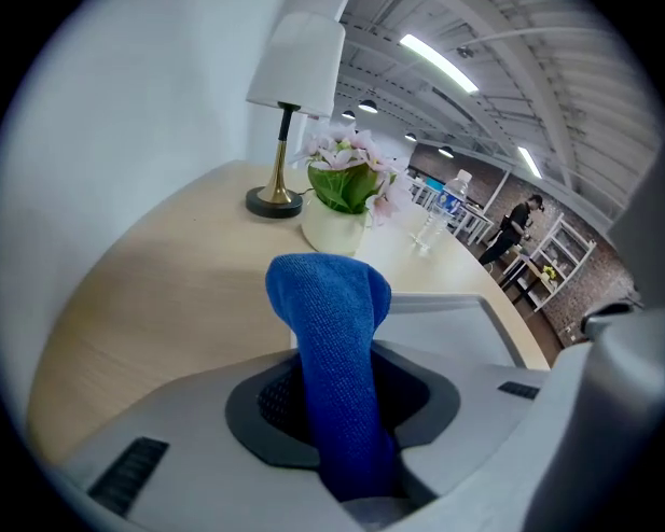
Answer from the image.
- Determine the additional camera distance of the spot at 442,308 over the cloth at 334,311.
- about 15.7 cm
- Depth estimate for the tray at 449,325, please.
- about 21.4 cm
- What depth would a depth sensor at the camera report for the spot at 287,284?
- about 9.0 cm
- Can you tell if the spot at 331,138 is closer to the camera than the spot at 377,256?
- yes
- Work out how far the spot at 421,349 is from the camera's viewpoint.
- about 17.5 cm
